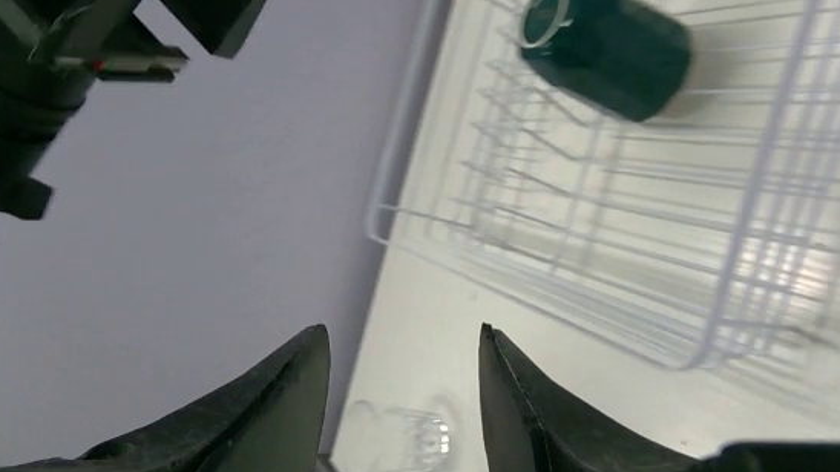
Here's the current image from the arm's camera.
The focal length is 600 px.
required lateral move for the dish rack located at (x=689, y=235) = right
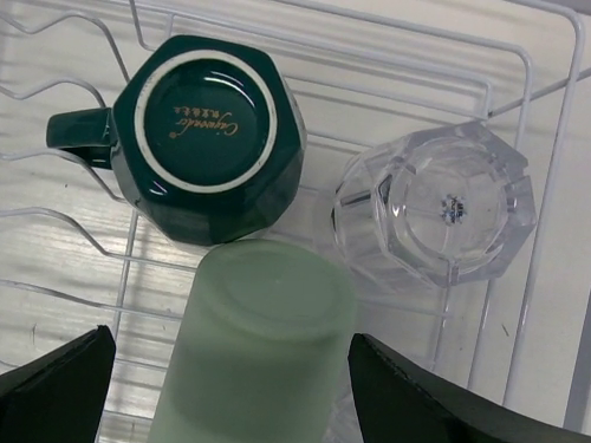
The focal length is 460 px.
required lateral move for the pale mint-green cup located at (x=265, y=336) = right
